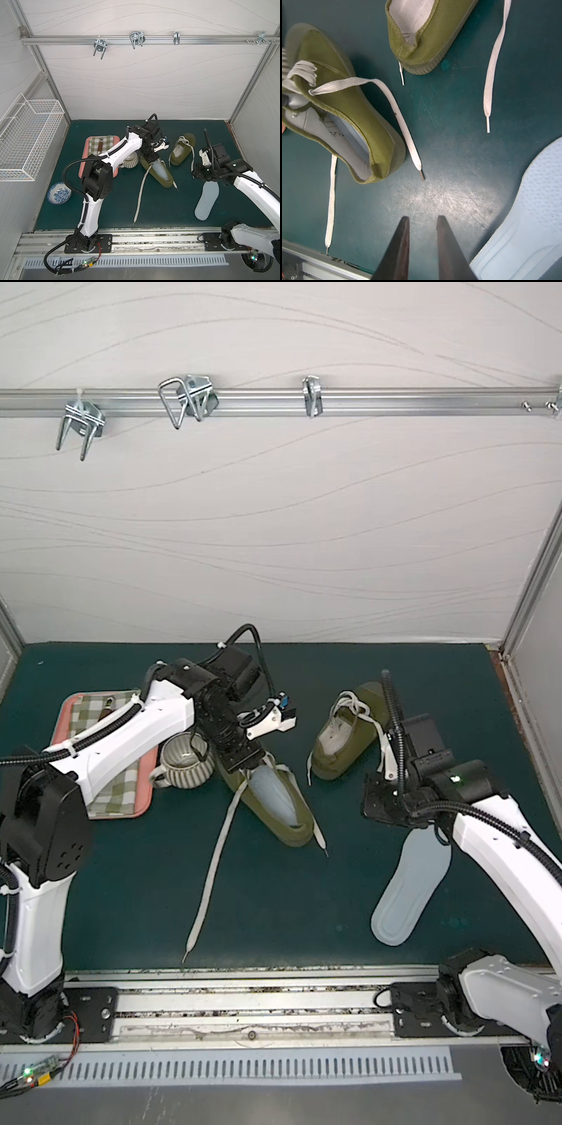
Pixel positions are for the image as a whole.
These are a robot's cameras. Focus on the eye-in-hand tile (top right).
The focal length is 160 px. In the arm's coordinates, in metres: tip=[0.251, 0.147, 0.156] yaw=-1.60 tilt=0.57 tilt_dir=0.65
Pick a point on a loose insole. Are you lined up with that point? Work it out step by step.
Loose insole: pixel (554, 193)
Spot straight below the gripper: (457, 171)
Gap right in the picture ≈ 0.118 m
Gap up in the picture ≈ -0.017 m
Picture right, in the arm's axes = (cos(yaw), sin(yaw)) = (cos(-1.60), sin(-1.60)) = (-0.029, -1.000)
Picture up, in the arm's axes = (-sin(yaw), cos(yaw)) = (1.000, -0.029)
Move = gap right × picture right + gap up × picture up = 0.118 × (-0.029, -1.000) + (-0.017) × (1.000, -0.029) = (-0.020, -0.118) m
Goal = tip + move = (0.251, 0.147) + (-0.020, -0.118) = (0.231, 0.029) m
Length of the move = √((-0.020)² + (-0.118)²) = 0.120 m
Lined up (within 0.02 m)? 0.120 ≥ 0.02, so no
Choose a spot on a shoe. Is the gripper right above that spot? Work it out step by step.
Shoe: pixel (346, 102)
Spot straight below the gripper: (457, 171)
Gap right in the picture ≈ -0.128 m
Gap up in the picture ≈ 0.090 m
Picture right, in the arm's axes = (cos(yaw), sin(yaw)) = (cos(-1.60), sin(-1.60)) = (-0.029, -1.000)
Picture up, in the arm's axes = (-sin(yaw), cos(yaw)) = (1.000, -0.029)
Move = gap right × picture right + gap up × picture up = -0.128 × (-0.029, -1.000) + 0.090 × (1.000, -0.029) = (0.094, 0.125) m
Goal = tip + move = (0.251, 0.147) + (0.094, 0.125) = (0.345, 0.272) m
Length of the move = √(0.094² + 0.125²) = 0.156 m
Lined up (within 0.02 m)? 0.156 ≥ 0.02, so no
